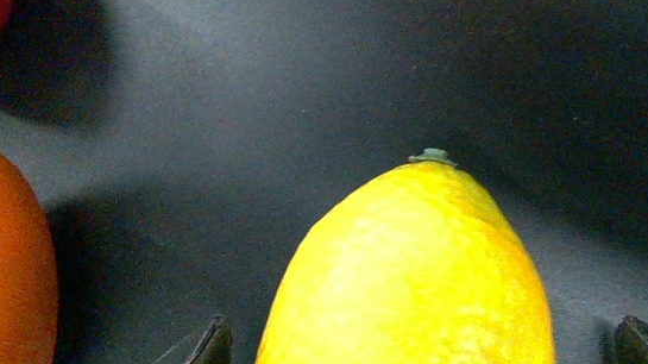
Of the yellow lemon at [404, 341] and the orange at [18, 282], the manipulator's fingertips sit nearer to the yellow lemon.
